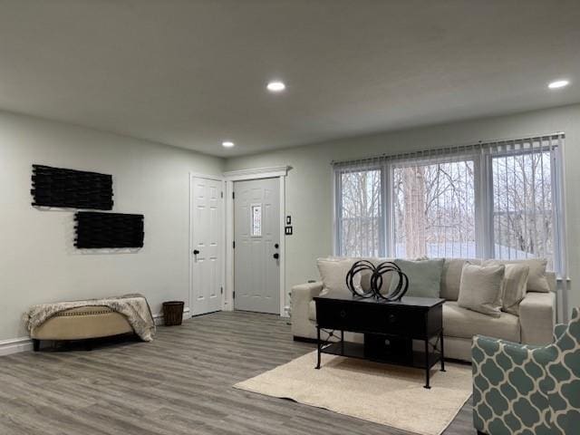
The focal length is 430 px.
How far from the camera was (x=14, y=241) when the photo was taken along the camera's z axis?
4453 mm

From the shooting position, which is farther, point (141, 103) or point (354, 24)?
point (141, 103)

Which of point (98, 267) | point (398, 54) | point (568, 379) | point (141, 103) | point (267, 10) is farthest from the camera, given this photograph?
point (98, 267)

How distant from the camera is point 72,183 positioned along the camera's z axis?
4910 millimetres

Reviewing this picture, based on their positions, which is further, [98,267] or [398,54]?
[98,267]

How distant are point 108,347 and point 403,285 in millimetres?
3260

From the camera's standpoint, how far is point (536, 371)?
2.15 metres

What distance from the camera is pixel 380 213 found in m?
5.43

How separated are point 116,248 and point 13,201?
128 cm

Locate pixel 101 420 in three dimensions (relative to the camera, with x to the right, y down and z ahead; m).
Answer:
(-1.22, 1.31, 2.76)

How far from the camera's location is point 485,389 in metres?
2.35

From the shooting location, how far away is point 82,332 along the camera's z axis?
4.46 metres

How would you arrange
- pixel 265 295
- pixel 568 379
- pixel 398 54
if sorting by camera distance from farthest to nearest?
pixel 265 295, pixel 398 54, pixel 568 379

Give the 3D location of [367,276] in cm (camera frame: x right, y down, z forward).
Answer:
(88, 68, 485)

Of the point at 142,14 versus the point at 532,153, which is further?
the point at 532,153

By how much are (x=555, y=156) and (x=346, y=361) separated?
3.02 m

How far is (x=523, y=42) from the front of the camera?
295cm

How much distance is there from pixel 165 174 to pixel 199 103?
2.08 m

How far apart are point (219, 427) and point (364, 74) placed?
111 inches

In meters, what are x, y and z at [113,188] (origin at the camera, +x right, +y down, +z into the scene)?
(-2.22, -0.36, 5.37)

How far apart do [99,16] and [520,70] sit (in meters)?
3.15

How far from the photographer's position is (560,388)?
2074 mm

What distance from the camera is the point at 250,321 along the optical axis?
6.04 meters
